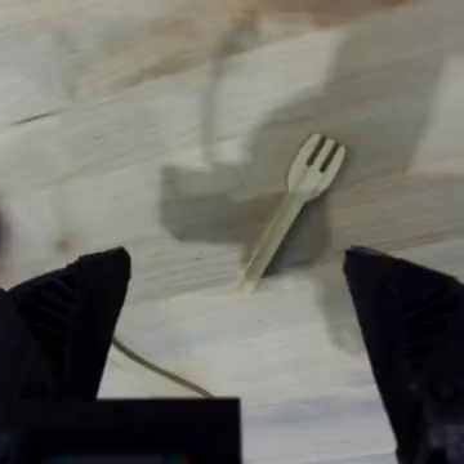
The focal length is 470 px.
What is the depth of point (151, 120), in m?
0.29
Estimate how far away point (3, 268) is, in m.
0.33
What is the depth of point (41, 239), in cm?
32.3
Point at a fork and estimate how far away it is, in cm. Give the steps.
Pixel: (320, 159)
Opposite edges: (254, 289), (330, 138)
Apparent size = sqrt((330 - 254)**2 + (289 - 138)**2) = 169 px
True size ~ 10.7 cm
Depth = focal length * true size / apparent size = 470 * 10.7 / 169 = 29.8 cm
